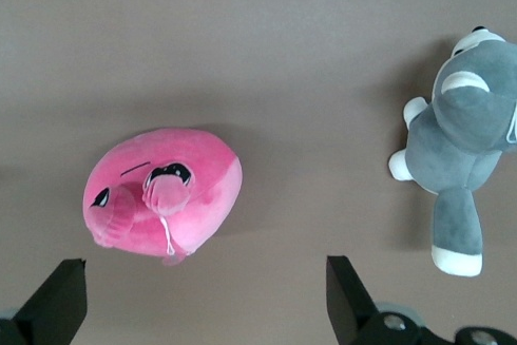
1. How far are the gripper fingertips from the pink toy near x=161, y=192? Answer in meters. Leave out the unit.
0.211
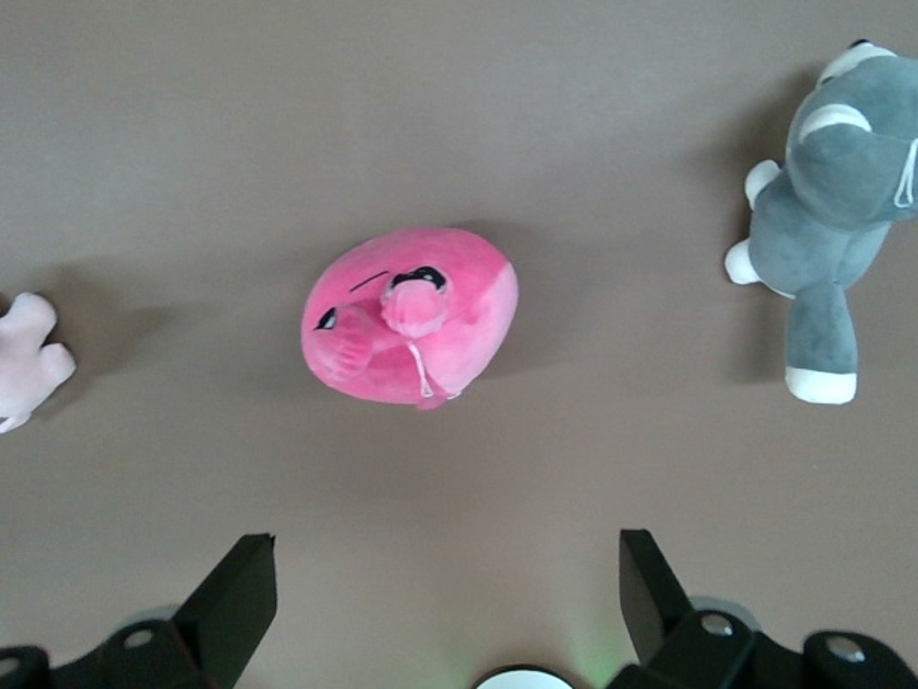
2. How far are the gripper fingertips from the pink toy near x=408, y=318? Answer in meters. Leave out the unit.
0.233
